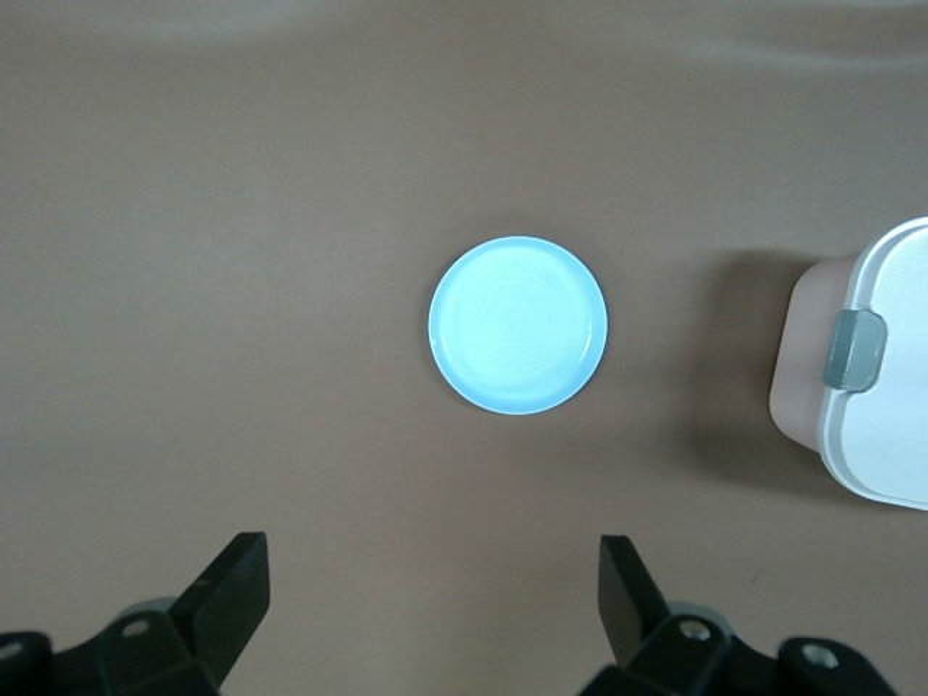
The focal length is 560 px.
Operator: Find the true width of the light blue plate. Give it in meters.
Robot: 0.187 m
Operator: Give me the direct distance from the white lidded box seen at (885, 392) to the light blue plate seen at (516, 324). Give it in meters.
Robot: 0.330 m
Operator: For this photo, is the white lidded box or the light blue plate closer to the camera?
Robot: the white lidded box
